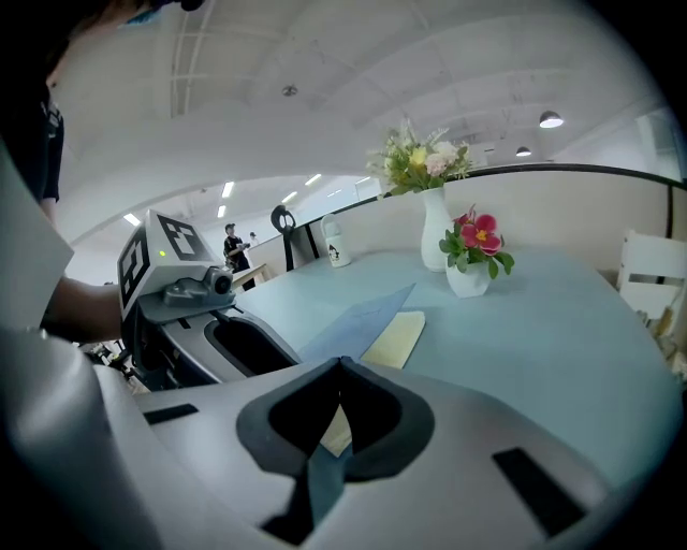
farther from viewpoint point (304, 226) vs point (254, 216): point (254, 216)
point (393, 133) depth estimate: 0.29 metres
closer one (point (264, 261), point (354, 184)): point (264, 261)
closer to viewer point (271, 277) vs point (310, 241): point (310, 241)
